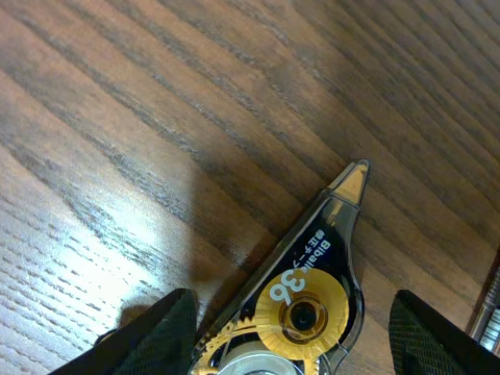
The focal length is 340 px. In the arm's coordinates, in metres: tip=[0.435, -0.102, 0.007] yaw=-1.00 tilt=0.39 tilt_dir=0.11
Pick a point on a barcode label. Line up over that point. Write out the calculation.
Barcode label: pixel (499, 317)
Going straight down, the gripper lands at: (285, 302)
Error right in the image: about 0.075 m
Error up in the image: about -0.011 m
Image right, in the arm's axes = (cos(yaw), sin(yaw)) = (cos(-1.00), sin(-1.00)) = (0.540, -0.841)
Image up, in the arm's axes = (-sin(yaw), cos(yaw)) = (0.841, 0.540)
Move = error right * image right + error up * image up = 0.075 * (0.540, -0.841) + (-0.011) * (0.841, 0.540) = (0.031, -0.069) m
New position = tip + move = (0.435, -0.102) + (0.031, -0.069) = (0.466, -0.171) m
Length of the move = sqrt(0.031^2 + (-0.069)^2) = 0.076 m
Lined up to begin with (within 0.02 m)? 0.076 >= 0.02, so no
